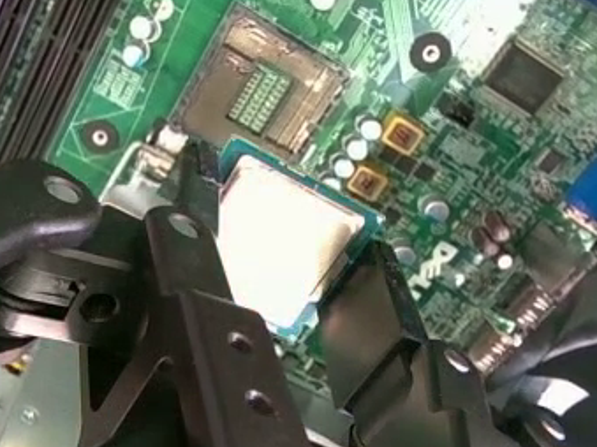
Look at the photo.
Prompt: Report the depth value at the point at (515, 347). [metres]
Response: 0.209

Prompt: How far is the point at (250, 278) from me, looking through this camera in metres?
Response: 0.153

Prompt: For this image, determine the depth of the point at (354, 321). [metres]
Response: 0.145

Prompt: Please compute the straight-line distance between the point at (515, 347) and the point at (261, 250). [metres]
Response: 0.097

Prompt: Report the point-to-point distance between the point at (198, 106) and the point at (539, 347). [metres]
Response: 0.125

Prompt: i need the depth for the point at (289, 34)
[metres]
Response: 0.214

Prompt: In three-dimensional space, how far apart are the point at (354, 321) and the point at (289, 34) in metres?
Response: 0.104

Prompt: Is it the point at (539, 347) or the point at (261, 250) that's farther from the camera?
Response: point at (539, 347)

